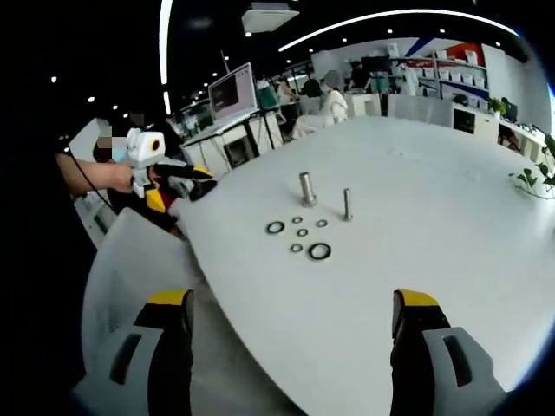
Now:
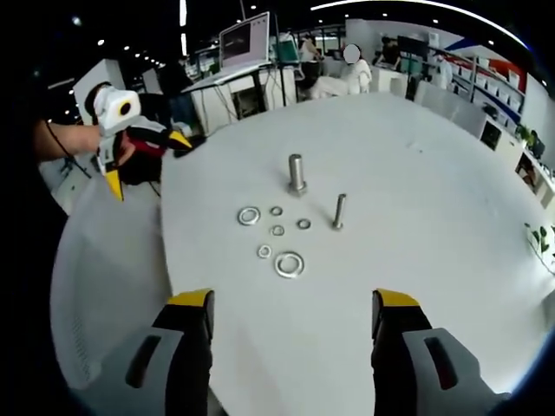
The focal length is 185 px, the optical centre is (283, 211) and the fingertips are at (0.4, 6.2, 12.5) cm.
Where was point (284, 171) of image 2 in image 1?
[295, 191]
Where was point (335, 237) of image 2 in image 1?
[349, 227]
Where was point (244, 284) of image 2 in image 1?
[283, 276]
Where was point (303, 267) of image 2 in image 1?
[330, 252]
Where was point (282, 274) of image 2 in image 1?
[315, 259]
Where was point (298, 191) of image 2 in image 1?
[311, 203]
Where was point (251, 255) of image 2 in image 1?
[285, 252]
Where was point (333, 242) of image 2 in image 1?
[348, 231]
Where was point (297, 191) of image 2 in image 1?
[310, 202]
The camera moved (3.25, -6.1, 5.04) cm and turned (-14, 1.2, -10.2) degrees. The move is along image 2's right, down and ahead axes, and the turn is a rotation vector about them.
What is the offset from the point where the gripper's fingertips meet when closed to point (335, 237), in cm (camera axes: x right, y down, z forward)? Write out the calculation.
In image 1: (349, 227)
Lens distortion: small
Without the rotation = (349, 227) rotated by (14, -1.2, 10.2) degrees = (345, 193)
Disparity in y = 193 - 237 = -44 px
Pixels from centre = 193 - 211 = -18 px
Depth = (focal length * move down - pixels from centre * move ahead) / disparity = (185 * (-6.1) - (-18) * 5.04) / (-44) = (-1128.5 - (-90.72)) / (-44) = -1037.78 / (-44) = 23.6 cm
Right of the camera: about 6.8 cm
Down from the camera: about 3.4 cm
Offset = (right, down, depth) - fingertips = (6.8, 3.4, 23.6) - (0.4, 6.2, 12.5) = (6.4, -2.8, 11.1) cm
If I closed now, would that point be between the fingertips? no
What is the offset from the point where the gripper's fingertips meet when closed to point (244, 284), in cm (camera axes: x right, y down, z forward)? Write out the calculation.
In image 1: (283, 276)
Lens distortion: small
Without the rotation = (283, 276) rotated by (14, -1.2, 10.2) degrees = (272, 227)
Disparity in y = 227 - 284 = -57 px
Pixels from centre = 227 - 211 = 16 px
Depth = (focal length * move down - pixels from centre * move ahead) / disparity = (185 * (-6.1) - 16 * 5.04) / (-57) = (-1128.5 - 80.64) / (-57) = -1209.14 / (-57) = 21.2 cm
Right of the camera: about -4.8 cm
Down from the camera: about 9.0 cm
Offset = (right, down, depth) - fingertips = (-4.8, 9.0, 21.2) - (0.4, 6.2, 12.5) = (-5.2, 2.8, 8.7) cm
If I closed now, would that point be between the fingertips? no
